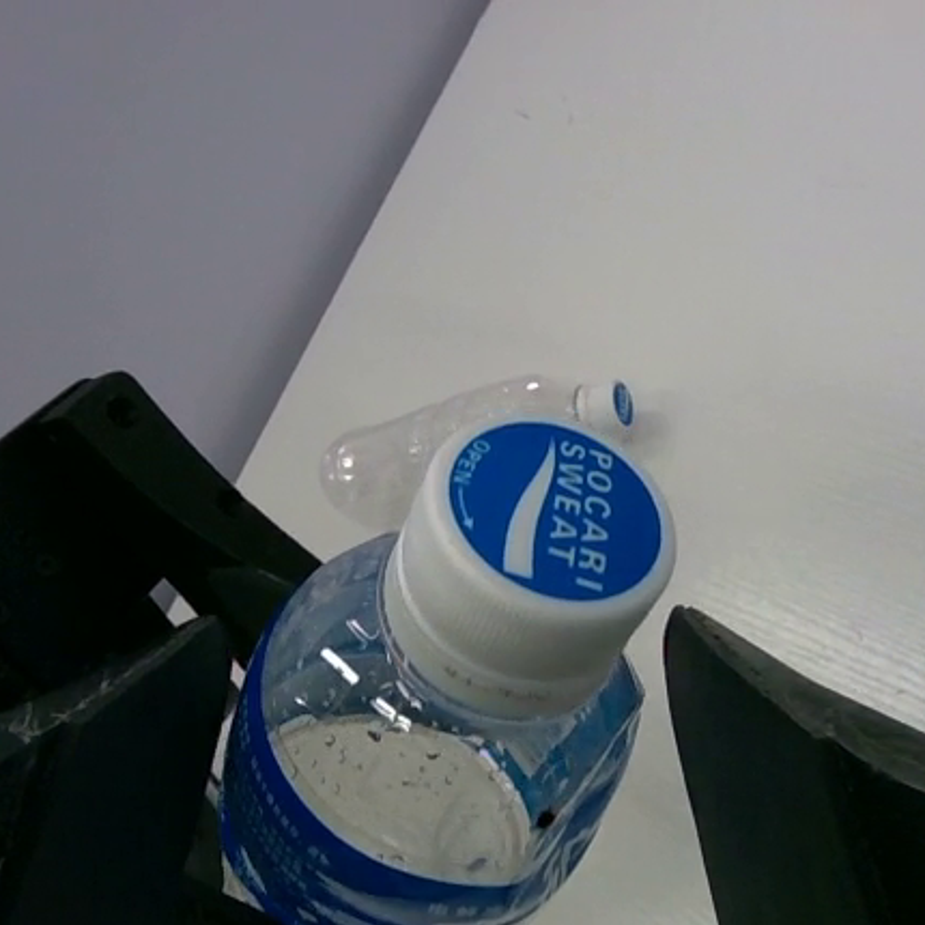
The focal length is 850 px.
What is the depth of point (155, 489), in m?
0.193
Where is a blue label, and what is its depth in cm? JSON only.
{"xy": [553, 506], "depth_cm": 9.4}
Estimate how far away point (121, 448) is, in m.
0.192
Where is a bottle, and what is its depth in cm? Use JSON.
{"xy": [435, 726], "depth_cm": 11.1}
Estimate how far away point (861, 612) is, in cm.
37.7
